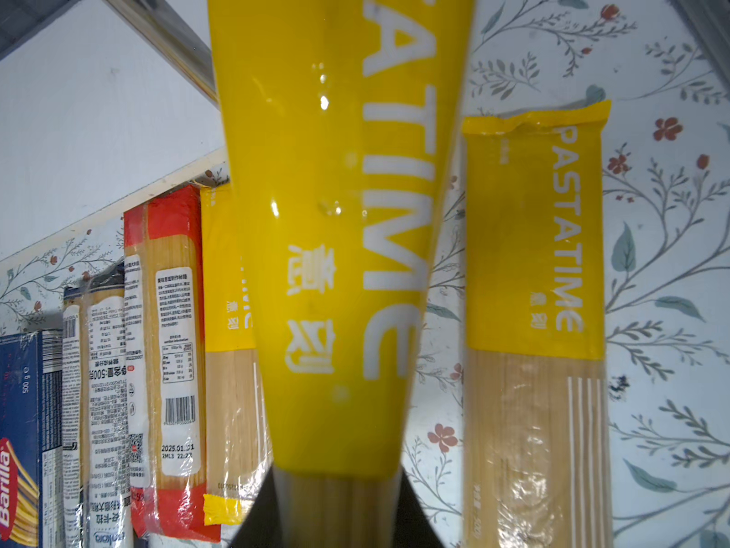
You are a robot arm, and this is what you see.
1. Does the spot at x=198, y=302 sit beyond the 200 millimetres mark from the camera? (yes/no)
Yes
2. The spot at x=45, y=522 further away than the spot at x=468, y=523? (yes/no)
Yes
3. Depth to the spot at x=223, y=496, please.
238 millimetres
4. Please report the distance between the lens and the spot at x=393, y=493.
67 millimetres
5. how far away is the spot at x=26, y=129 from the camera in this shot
261 millimetres
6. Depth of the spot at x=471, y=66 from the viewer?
258 millimetres
